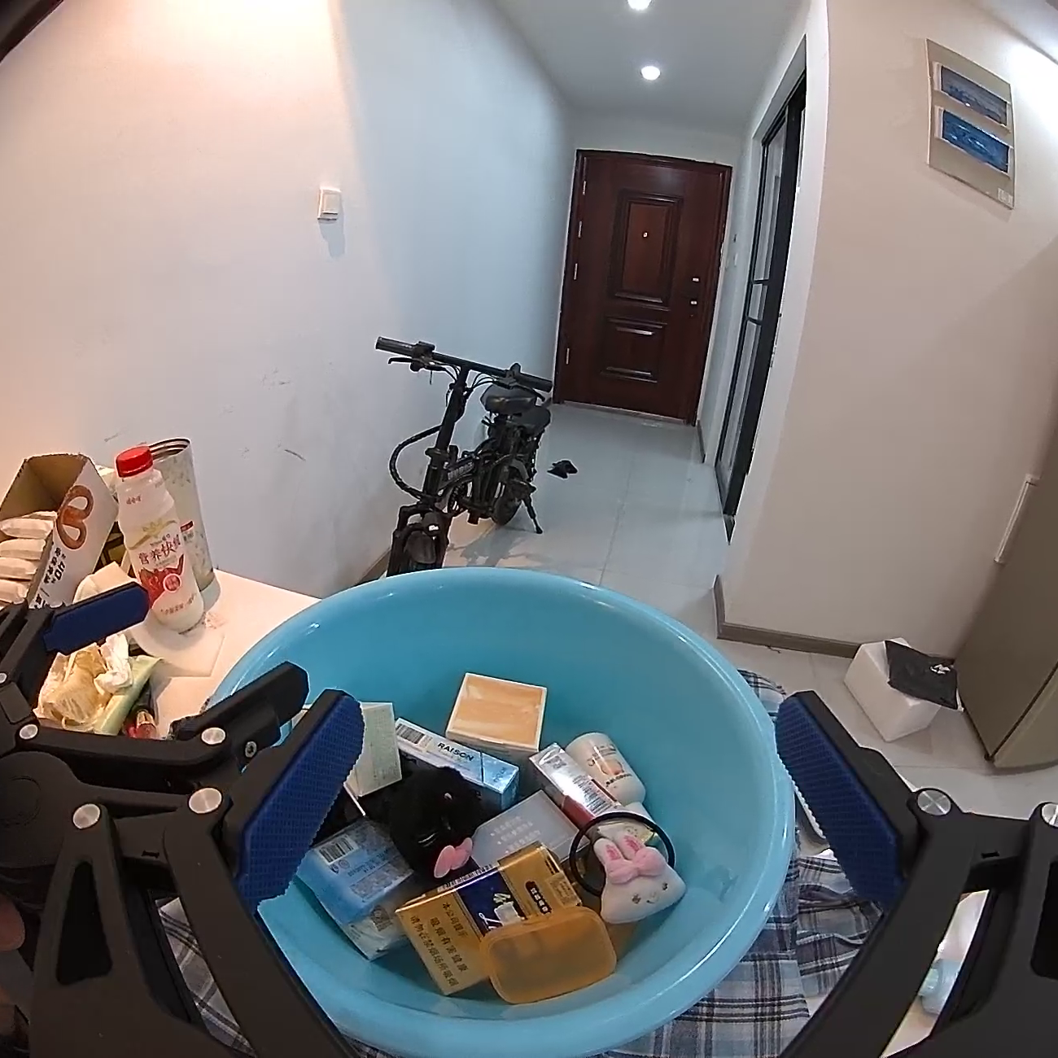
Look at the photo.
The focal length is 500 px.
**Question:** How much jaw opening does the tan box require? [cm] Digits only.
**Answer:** 5.8

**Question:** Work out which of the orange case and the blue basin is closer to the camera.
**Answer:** orange case

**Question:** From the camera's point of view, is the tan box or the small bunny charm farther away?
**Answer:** tan box

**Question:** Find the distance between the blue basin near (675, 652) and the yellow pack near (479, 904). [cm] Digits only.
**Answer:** 18.7

